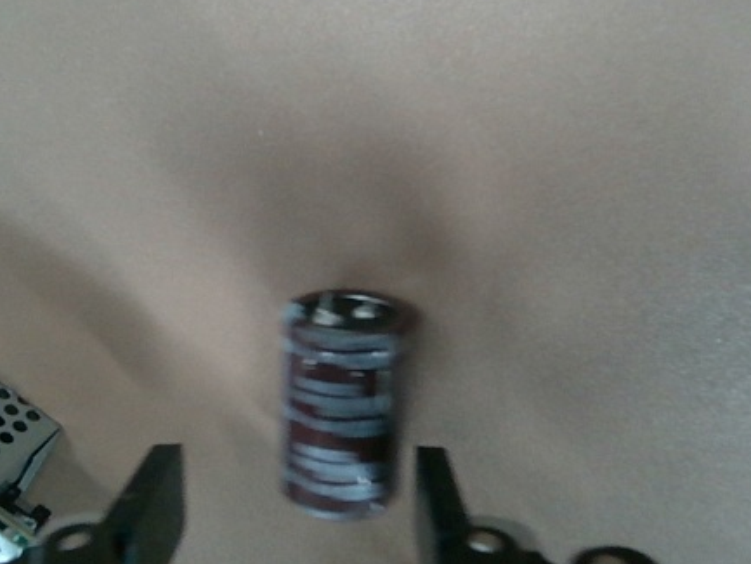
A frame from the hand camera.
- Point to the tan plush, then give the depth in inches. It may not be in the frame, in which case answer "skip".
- skip
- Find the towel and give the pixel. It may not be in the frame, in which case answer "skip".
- skip
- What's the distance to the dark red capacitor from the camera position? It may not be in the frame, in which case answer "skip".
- around 5.8 inches
